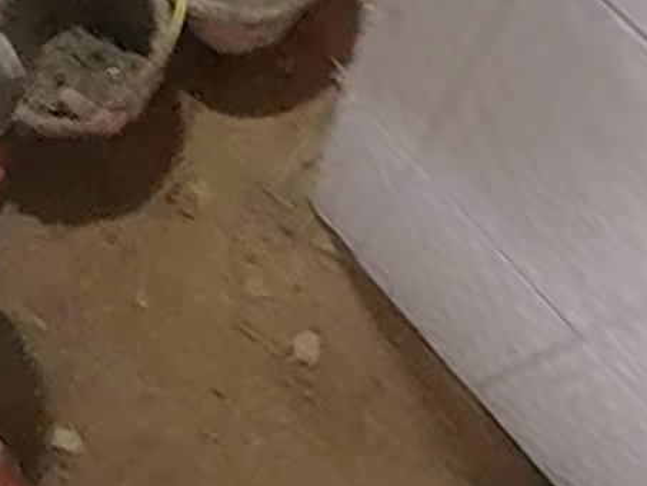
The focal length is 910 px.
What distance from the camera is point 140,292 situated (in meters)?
1.44

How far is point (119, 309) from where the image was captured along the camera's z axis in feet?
4.66

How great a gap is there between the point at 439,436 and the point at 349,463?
0.450 ft

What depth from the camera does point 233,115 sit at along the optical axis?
1.50 meters

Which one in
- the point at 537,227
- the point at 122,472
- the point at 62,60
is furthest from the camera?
the point at 62,60

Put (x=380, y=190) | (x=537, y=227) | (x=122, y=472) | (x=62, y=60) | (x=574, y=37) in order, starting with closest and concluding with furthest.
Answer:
(x=574, y=37) < (x=537, y=227) < (x=380, y=190) < (x=122, y=472) < (x=62, y=60)

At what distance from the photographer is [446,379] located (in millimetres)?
1413

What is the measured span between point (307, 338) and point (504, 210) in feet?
1.75

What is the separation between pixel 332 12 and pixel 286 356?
57.3 cm

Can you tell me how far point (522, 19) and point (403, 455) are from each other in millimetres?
811

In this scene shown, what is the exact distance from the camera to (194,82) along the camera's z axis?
1501 mm

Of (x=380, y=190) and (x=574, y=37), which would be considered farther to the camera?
(x=380, y=190)

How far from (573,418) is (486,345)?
14.7 centimetres

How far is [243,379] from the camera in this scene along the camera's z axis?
4.626ft

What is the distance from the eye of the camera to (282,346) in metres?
1.42

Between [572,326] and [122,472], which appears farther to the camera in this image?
[122,472]

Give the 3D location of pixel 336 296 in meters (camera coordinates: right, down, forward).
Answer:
(0.013, 0.083, 1.442)

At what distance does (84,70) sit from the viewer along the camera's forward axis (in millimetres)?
1487

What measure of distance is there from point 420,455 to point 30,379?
0.59 m

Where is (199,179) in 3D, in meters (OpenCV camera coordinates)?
(-0.208, -0.105, 1.485)

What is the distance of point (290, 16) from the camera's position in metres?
1.53

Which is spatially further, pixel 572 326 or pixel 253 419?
pixel 253 419

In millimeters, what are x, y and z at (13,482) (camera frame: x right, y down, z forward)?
(-454, 351, 1285)
